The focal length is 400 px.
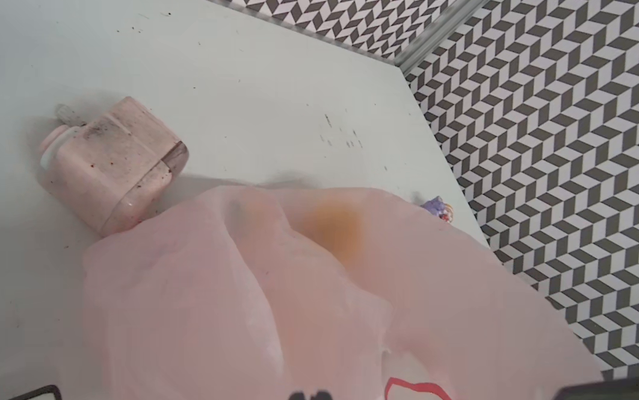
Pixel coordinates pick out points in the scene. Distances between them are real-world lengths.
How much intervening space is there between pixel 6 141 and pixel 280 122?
0.289 metres

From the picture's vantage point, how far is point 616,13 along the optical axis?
2.128 ft

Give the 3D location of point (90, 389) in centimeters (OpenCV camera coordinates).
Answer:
(-14.4, 11.1, 24.9)

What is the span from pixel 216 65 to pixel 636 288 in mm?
697

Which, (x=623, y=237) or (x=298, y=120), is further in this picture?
(x=623, y=237)

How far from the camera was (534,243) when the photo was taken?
29.58 inches

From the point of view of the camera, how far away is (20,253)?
0.254m

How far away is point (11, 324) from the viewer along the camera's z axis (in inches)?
9.30

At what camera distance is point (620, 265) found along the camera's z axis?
0.672 m

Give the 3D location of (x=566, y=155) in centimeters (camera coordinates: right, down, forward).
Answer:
(41.7, -7.4, 70.9)

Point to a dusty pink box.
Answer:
(109, 163)

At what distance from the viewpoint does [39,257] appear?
260 millimetres

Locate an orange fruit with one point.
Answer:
(334, 226)

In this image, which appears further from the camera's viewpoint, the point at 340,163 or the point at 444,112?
the point at 444,112

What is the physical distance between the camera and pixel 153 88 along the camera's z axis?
1.269 feet

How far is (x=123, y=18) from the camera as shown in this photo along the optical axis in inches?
15.70

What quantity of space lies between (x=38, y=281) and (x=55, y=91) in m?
0.151

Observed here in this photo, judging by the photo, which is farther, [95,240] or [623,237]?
[623,237]

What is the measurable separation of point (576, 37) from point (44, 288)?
2.638 ft
